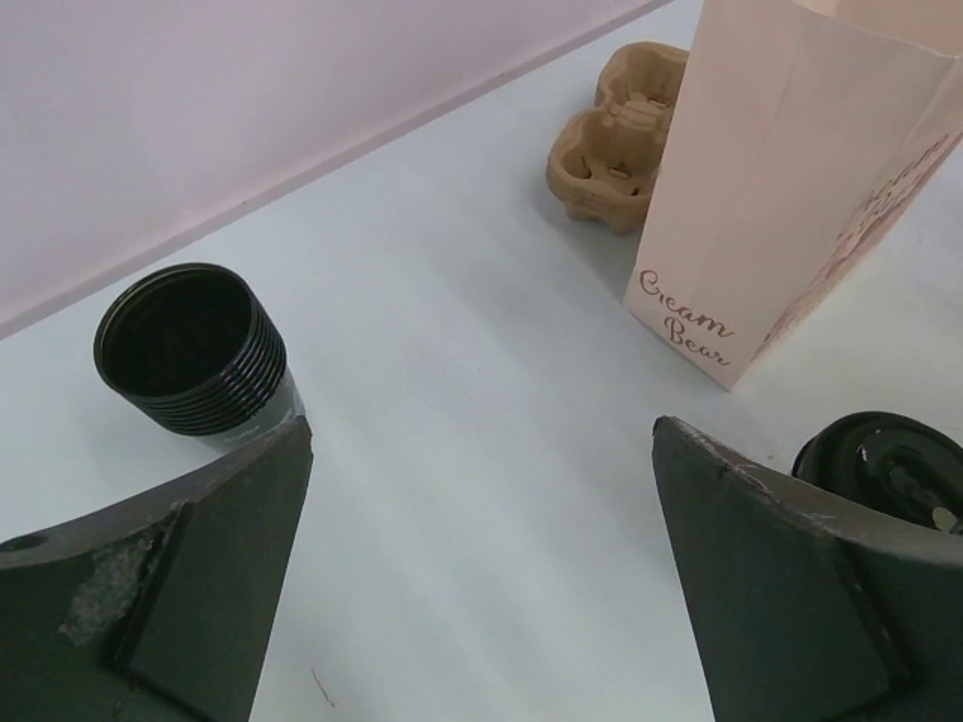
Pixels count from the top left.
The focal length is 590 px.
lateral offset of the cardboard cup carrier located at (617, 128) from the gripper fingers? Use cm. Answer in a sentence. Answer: With respect to the gripper tips, the lateral displacement of the cardboard cup carrier located at (617, 128) is 11.8 cm right.
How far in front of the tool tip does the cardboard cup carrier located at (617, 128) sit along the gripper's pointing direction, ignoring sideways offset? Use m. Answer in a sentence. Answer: Looking down the gripper's axis, the fingertips are behind the cardboard cup carrier located at (617, 128) by 0.404 m.
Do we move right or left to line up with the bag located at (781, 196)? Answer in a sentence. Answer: To bring the tool in line with the bag located at (781, 196), nudge it right.
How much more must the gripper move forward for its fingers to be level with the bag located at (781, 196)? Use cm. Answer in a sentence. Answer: In the gripper's forward direction, the gap from the tips to the bag located at (781, 196) measures 18.1 cm.
